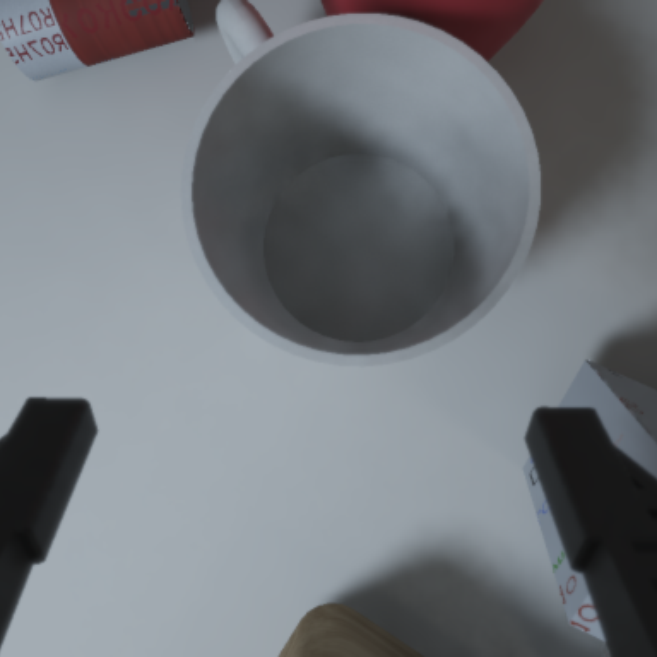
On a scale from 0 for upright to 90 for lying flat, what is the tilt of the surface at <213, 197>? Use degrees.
Roughly 2 degrees.

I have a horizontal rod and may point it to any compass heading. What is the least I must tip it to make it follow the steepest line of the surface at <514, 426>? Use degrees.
Roughly 0 degrees.

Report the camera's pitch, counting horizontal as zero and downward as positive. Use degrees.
Roughly 85 degrees.

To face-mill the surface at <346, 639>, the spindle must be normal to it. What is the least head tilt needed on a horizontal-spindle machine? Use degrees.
Roughly 0 degrees.

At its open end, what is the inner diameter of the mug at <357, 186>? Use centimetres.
Roughly 8.1cm.

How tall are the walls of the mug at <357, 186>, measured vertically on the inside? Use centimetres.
Roughly 7.1cm.

